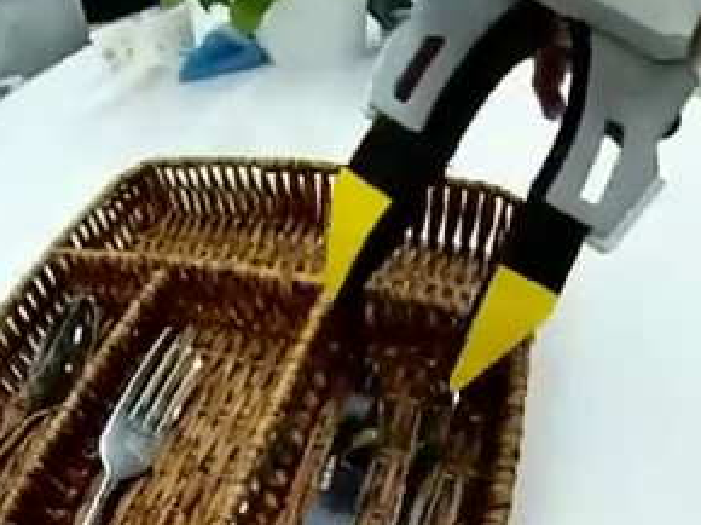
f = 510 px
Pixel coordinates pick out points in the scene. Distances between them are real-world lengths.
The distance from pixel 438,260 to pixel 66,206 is 31.3cm.
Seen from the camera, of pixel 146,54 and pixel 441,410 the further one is pixel 146,54.
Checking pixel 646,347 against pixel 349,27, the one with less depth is pixel 646,347.
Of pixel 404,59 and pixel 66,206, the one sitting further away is pixel 66,206.
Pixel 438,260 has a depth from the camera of 29.1cm.
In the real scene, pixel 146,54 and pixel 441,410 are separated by 70.3cm, point to point.
